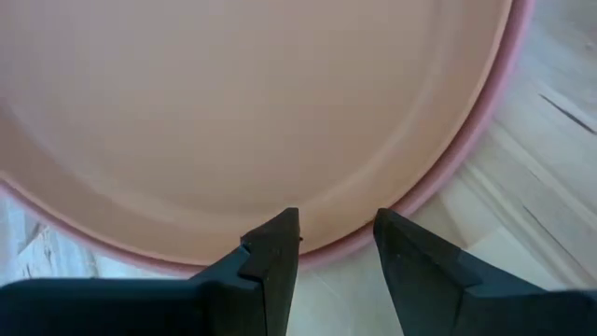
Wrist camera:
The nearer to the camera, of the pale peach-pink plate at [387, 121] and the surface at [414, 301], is the surface at [414, 301].
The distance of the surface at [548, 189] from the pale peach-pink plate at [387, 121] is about 0.060 m.
